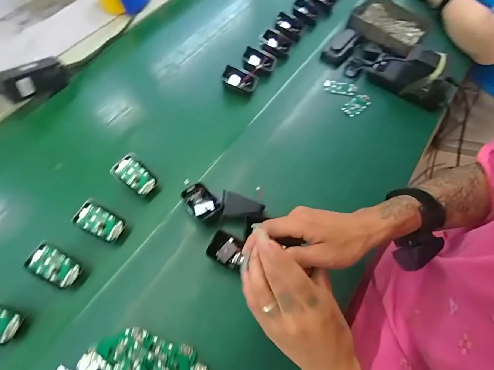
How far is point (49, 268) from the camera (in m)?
0.386
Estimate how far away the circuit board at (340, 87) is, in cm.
58.8
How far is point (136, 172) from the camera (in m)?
0.457
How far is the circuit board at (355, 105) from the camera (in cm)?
57.1
